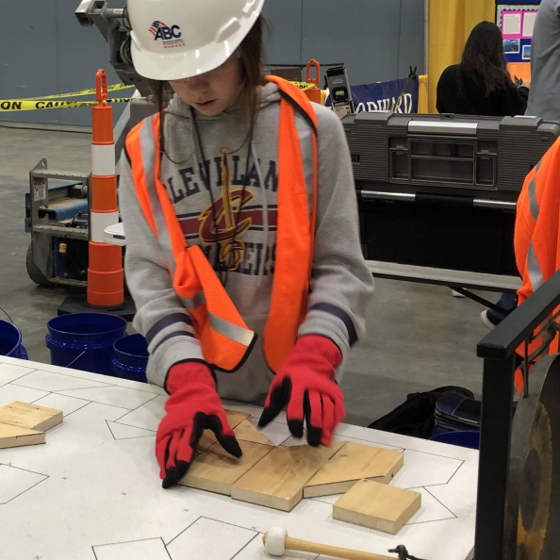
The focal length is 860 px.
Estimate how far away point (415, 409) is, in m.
2.949
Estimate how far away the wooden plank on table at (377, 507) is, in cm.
126.8
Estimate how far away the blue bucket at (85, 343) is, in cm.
320.7
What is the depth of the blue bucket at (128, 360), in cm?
286.6
